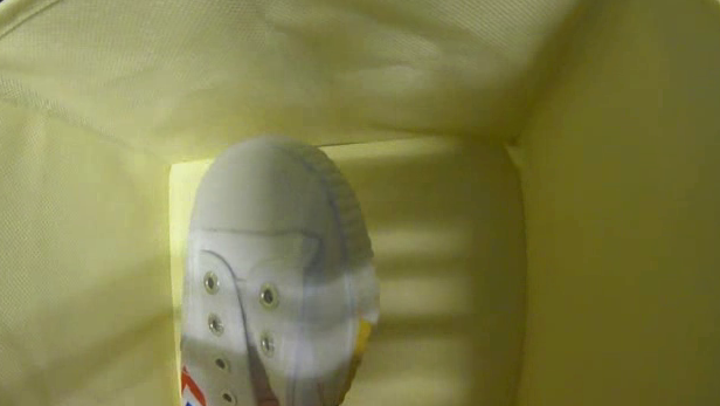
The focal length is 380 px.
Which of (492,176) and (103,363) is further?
(492,176)

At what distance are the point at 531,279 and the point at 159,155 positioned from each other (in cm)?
22.1

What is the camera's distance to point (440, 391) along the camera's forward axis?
191 millimetres

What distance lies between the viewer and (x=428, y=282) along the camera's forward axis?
0.201 metres

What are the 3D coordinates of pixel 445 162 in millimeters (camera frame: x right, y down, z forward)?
(47, -27, 208)

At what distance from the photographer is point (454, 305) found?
7.77 inches

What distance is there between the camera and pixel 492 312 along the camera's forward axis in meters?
0.194

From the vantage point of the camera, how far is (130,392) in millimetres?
148

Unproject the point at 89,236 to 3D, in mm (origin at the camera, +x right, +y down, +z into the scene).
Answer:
(-120, 13, 140)

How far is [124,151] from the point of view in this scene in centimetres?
17.0

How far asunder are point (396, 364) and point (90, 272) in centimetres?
17.0

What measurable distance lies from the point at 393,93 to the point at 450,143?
60mm

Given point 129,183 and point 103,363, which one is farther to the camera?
point 129,183

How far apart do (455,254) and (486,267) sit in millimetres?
19

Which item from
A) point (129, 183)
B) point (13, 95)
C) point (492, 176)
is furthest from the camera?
point (492, 176)

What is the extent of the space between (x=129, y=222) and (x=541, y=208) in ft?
0.676

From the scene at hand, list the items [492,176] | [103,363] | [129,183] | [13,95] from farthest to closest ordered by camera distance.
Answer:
1. [492,176]
2. [129,183]
3. [103,363]
4. [13,95]

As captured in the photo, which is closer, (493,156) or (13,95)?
(13,95)

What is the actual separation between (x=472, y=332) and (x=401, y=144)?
0.125 metres

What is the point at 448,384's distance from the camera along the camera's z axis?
191 mm

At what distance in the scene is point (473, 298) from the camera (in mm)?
196

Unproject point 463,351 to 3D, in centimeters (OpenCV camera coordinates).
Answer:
(6.0, 9.1, 19.3)

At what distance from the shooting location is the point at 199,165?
0.215 metres
